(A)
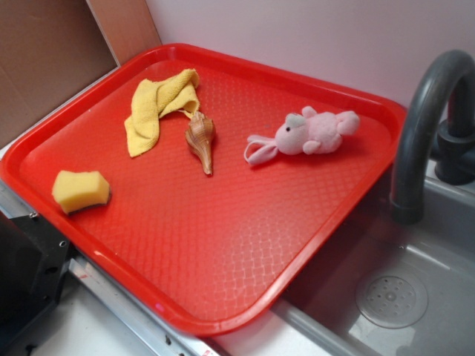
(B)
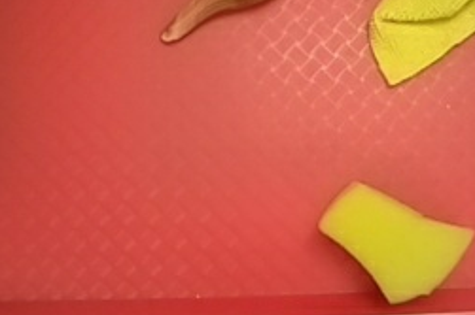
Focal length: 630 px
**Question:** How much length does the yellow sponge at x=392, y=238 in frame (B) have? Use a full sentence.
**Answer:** The longest visible dimension of the yellow sponge at x=392, y=238 in frame (B) is 57 millimeters.

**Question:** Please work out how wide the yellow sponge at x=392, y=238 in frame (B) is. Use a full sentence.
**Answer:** The true width of the yellow sponge at x=392, y=238 in frame (B) is 33 millimeters.

